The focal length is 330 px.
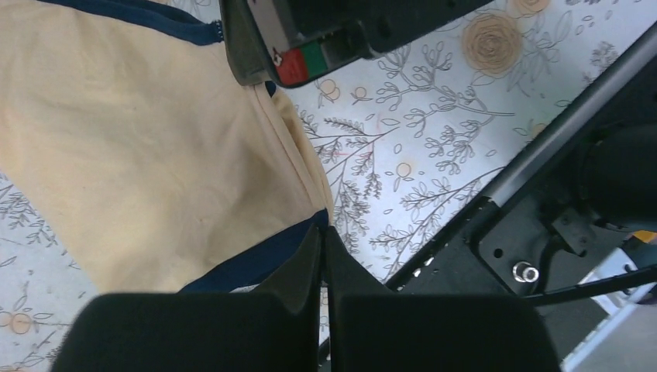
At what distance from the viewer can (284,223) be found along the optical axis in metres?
0.18

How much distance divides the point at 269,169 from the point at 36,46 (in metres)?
0.15

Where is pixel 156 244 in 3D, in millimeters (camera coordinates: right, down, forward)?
(-95, 30, 181)

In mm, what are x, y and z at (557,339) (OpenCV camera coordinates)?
(153, 101, 222)

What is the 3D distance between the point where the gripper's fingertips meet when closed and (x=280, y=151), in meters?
0.05

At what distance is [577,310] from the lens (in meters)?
0.22

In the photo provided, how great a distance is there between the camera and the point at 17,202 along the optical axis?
0.19 m

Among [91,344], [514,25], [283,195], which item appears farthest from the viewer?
[514,25]

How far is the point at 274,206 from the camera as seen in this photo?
17.6cm

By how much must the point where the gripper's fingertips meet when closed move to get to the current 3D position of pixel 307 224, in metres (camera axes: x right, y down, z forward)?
(-0.010, -0.001, 0.024)

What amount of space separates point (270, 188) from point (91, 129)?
0.11 metres

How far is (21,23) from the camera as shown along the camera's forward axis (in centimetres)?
18.0

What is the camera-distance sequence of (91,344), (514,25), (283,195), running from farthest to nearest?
1. (514,25)
2. (283,195)
3. (91,344)

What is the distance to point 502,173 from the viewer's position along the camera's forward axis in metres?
0.21

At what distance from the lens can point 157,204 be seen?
182 millimetres

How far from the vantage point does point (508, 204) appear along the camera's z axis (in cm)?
21.3

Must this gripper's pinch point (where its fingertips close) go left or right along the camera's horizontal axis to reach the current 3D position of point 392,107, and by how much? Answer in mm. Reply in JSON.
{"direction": "right", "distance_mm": 41}

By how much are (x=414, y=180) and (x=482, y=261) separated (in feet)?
0.23

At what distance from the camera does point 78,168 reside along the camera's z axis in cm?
18.3

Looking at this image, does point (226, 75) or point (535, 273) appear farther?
point (535, 273)

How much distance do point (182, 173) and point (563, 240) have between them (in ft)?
0.77

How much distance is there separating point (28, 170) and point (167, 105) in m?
0.09

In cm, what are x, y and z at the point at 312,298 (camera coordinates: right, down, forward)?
(-0.4, 2.5, 7.6)

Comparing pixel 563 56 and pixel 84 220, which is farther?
pixel 563 56

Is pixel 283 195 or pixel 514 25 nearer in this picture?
pixel 283 195

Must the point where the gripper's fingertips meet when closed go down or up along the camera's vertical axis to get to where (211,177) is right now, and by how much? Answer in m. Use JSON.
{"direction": "up", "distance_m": 0.026}

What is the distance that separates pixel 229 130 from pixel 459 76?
0.14 m
